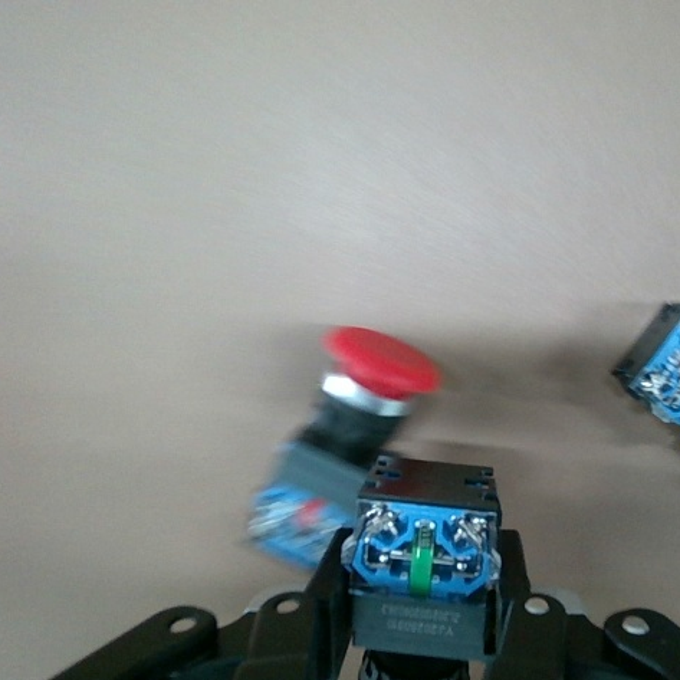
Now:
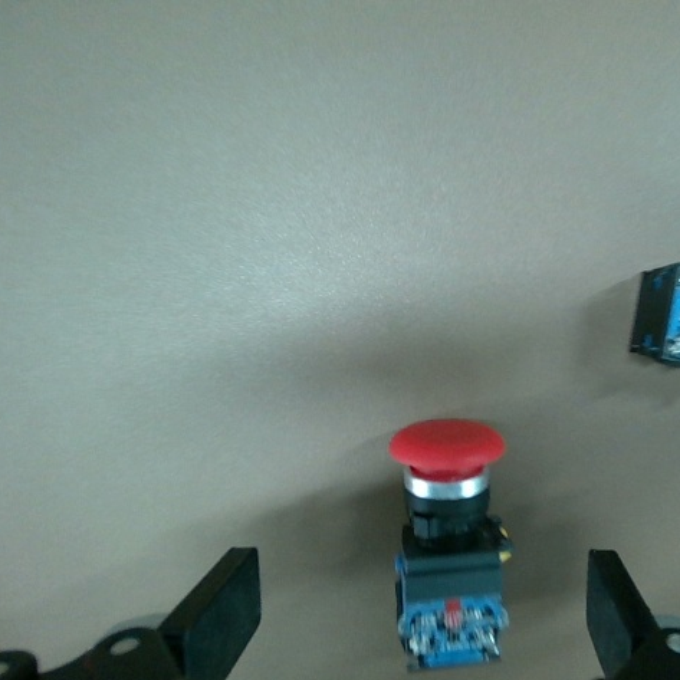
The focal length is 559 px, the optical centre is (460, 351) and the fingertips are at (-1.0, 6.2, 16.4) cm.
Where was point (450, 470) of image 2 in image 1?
[367, 379]
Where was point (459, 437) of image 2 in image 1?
[394, 357]
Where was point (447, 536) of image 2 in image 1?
[330, 437]
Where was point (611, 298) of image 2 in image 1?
[622, 313]
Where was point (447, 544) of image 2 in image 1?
[328, 443]
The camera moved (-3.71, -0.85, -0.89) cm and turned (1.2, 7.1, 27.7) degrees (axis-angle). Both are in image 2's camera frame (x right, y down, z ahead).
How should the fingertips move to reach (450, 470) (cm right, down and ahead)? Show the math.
Same point in image 1: (367, 379)
Lens distortion: small
Corrected for the turn = (367, 379) rotated by (-1.2, -7.1, -27.7) degrees = (324, 449)
Parallax in x = 324 - 450 = -126 px
Pixels from centre = 324 - 460 = -136 px
Depth = (focal length · move right - pixels from centre · move ahead) / parallax = (559 · (-3.71) - (-136) · (-0.89)) / (-126) = (-2073.89 - 121.04) / (-126) = -2194.93 / (-126) = 17.4 cm
Right of the camera = (x - centre x) · depth / focal length = (450 - 460) · 17.4 / 559 = -0.3 cm
Down from the camera = (y - centre y) · depth / focal length = (470 - 351) · 17.4 / 559 = 3.7 cm
Offset = (right, down, depth) - fingertips = (-0.3, 3.7, 17.4) - (-1.0, 6.2, 16.4) = (0.7, -2.5, 1.0) cm
Would the fingertips close on that exact spot? no
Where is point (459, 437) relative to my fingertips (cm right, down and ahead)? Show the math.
Same point in image 1: (394, 357)
Lens distortion: small
Corrected for the turn = (394, 357) rotated by (-1.2, -7.1, -27.7) degrees = (338, 416)
Parallax in x = 338 - 459 = -121 px
Pixels from centre = 338 - 460 = -122 px
Depth = (focal length · move right - pixels from centre · move ahead) / parallax = (559 · (-3.71) - (-122) · (-0.89)) / (-121) = (-2073.89 - 108.58) / (-121) = -2182.47 / (-121) = 18.0 cm
Right of the camera = (x - centre x) · depth / focal length = (459 - 460) · 18.0 / 559 = 0.0 cm
Down from the camera = (y - centre y) · depth / focal length = (437 - 351) · 18.0 / 559 = 2.8 cm
Offset = (right, down, depth) - fingertips = (0.0, 2.8, 18.0) - (-1.0, 6.2, 16.4) = (1.0, -3.4, 1.6) cm
Would the fingertips close on that exact spot? no
